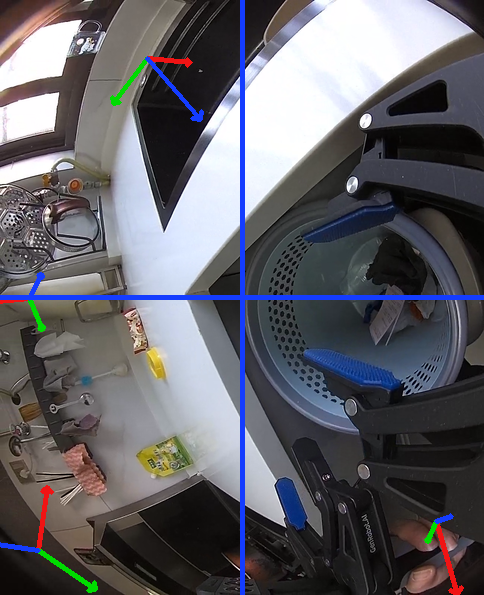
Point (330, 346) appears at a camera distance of 0.368 meters.
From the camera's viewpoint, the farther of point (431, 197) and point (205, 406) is point (205, 406).
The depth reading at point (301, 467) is 0.117 meters.
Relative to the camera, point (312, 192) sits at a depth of 0.195 meters.
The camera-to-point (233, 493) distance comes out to 0.416 meters.
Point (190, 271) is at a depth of 0.256 meters.
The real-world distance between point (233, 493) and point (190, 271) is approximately 0.548 meters.
